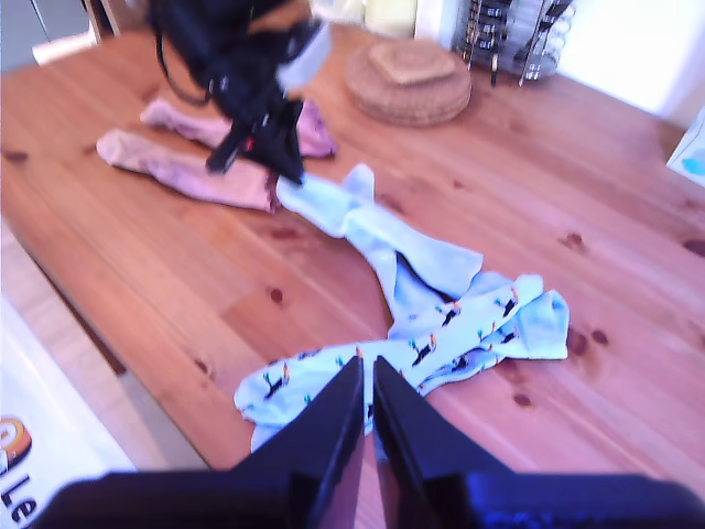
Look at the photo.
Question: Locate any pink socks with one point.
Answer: (186, 164)

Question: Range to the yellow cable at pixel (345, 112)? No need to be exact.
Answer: I can't spot any yellow cable.

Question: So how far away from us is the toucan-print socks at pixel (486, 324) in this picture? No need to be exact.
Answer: 43cm.

